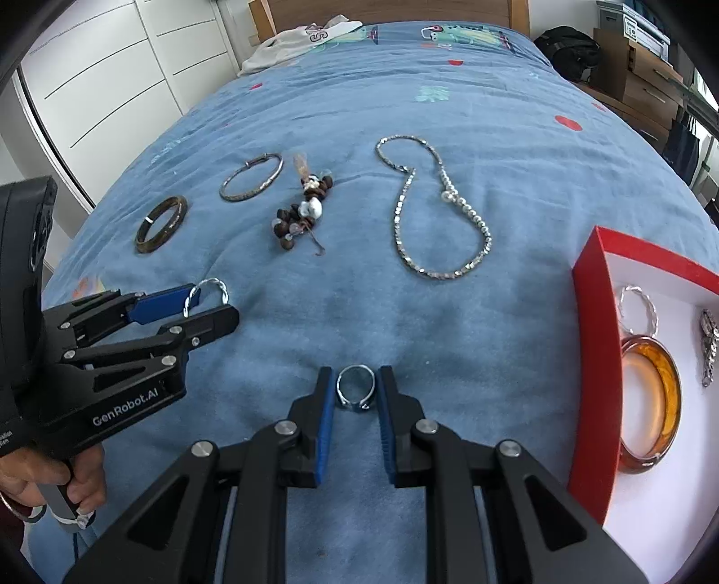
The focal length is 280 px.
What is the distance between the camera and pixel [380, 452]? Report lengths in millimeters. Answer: 102 mm
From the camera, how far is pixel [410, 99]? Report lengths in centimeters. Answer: 28.9 cm
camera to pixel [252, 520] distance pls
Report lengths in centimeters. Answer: 4.1 cm
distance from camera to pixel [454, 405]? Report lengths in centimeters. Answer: 10.3 cm
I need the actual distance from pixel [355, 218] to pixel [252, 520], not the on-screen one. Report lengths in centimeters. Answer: 16.1 cm
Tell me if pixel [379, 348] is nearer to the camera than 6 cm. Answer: No
